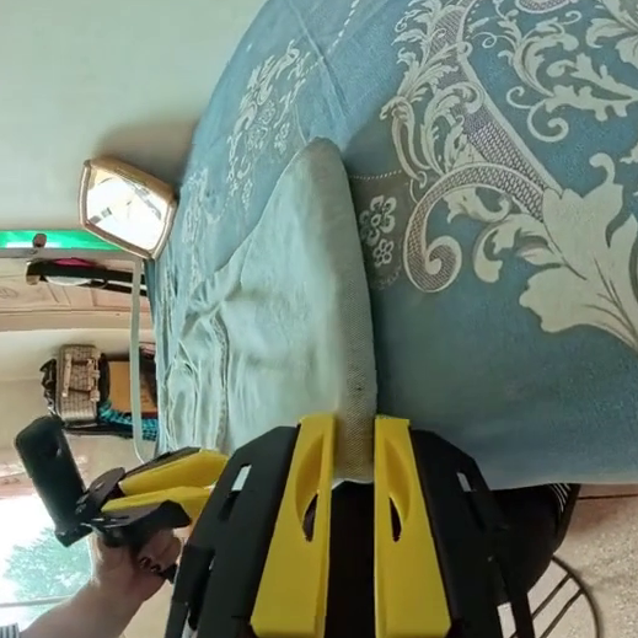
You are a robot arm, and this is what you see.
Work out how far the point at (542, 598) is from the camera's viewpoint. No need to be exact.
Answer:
20 in
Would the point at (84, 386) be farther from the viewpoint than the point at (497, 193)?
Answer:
yes
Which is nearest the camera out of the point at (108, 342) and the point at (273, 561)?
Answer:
the point at (273, 561)
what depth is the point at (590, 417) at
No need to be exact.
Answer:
4 in
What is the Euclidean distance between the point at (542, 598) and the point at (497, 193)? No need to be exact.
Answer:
34 in
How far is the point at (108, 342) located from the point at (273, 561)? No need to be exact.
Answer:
111 in
